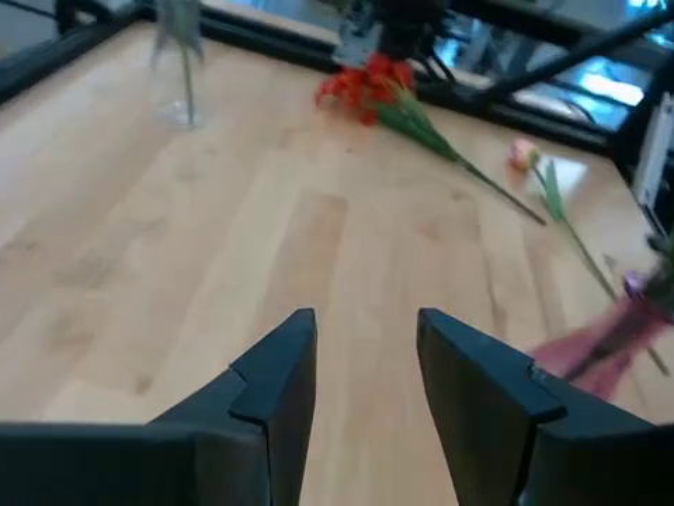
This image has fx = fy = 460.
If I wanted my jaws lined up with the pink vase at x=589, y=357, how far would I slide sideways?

133 millimeters right

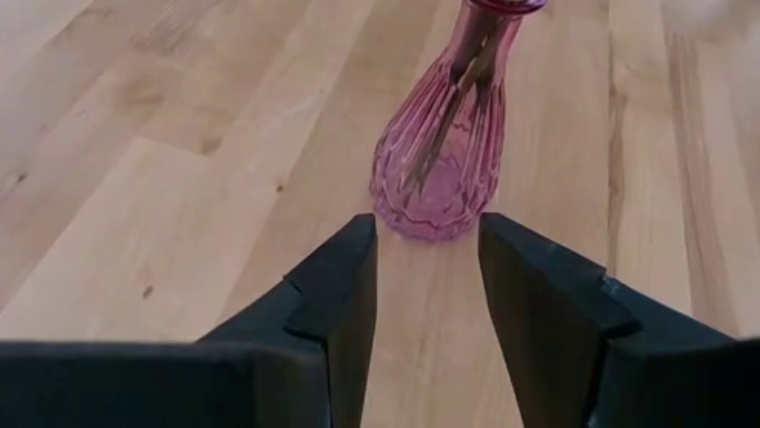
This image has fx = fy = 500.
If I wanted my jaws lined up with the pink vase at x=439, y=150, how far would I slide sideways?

17 millimeters right

